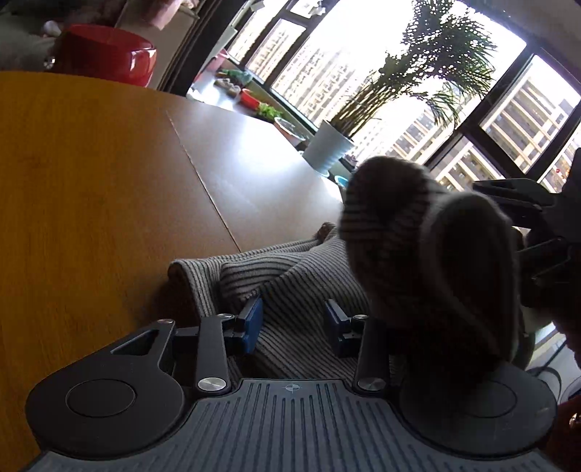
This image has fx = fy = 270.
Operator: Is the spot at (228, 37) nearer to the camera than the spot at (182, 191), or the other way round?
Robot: The spot at (182, 191)
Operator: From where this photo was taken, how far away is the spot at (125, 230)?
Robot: 15.7 cm
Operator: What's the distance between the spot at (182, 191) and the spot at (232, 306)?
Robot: 13.0 cm
